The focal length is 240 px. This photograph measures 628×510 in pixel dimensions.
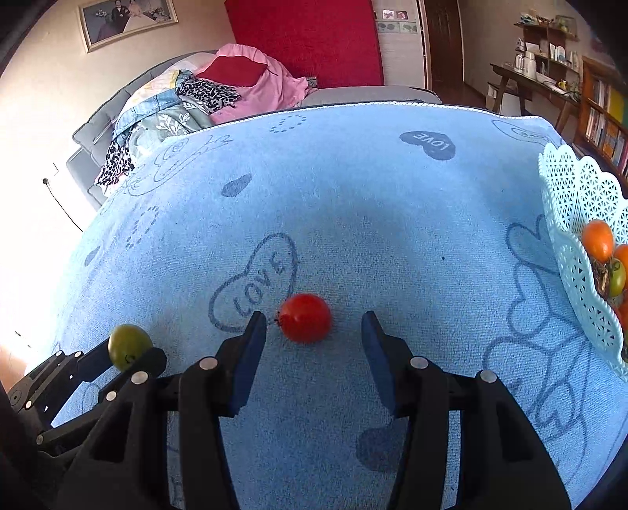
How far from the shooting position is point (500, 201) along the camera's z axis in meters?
0.154

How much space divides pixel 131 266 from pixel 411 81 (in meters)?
3.384

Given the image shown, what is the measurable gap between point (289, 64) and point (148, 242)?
3090 millimetres

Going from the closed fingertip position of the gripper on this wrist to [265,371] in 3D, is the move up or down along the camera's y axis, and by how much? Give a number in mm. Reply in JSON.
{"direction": "down", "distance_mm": 27}

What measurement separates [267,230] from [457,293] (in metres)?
0.144

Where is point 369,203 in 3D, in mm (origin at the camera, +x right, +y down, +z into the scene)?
(46, -43, 184)

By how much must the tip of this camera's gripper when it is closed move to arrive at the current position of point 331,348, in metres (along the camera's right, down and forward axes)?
(0.010, 0.013, -0.005)

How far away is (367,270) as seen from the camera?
149mm

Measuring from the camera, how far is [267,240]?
0.182 m

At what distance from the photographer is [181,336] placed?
145mm

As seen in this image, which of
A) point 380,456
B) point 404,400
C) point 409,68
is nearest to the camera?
point 404,400

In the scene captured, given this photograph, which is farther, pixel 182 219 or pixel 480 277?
pixel 182 219

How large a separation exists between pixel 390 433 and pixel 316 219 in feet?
0.500

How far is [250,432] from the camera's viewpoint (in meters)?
0.102

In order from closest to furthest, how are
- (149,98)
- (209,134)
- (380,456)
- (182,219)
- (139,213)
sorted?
(380,456)
(182,219)
(139,213)
(209,134)
(149,98)

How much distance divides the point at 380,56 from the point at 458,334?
3.102 metres

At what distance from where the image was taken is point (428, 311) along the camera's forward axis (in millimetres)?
124

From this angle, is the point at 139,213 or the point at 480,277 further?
the point at 139,213

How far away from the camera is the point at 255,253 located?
0.177 m

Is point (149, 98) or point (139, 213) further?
point (149, 98)

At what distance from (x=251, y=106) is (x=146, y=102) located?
0.576 metres

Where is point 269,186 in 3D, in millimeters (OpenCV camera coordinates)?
(-40, -68, 222)

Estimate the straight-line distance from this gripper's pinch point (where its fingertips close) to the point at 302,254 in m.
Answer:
0.054

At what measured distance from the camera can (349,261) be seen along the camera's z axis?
156 millimetres

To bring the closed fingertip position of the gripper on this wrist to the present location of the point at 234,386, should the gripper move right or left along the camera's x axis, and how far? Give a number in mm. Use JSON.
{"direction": "left", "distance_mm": 26}

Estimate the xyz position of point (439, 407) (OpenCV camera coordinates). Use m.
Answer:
(0.038, 0.044, 0.053)

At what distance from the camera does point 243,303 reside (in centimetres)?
15.3
